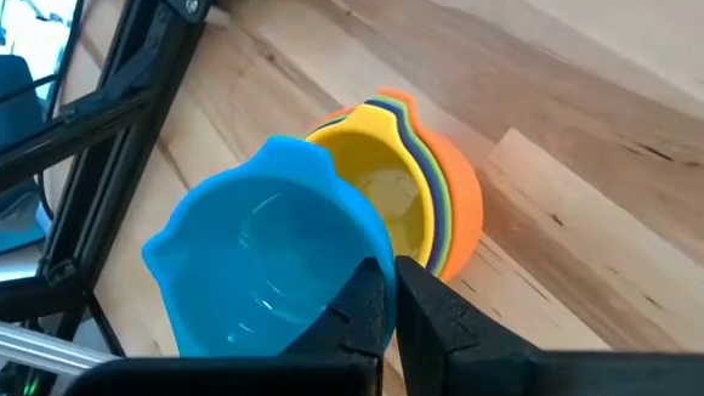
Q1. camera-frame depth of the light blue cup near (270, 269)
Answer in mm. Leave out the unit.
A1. 126

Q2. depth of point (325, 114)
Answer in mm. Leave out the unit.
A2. 231

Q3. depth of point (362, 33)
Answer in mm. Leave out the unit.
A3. 216

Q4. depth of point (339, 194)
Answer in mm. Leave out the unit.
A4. 101

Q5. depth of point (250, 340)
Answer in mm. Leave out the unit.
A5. 119

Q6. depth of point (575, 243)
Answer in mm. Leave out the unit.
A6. 162

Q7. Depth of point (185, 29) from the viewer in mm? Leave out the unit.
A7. 282

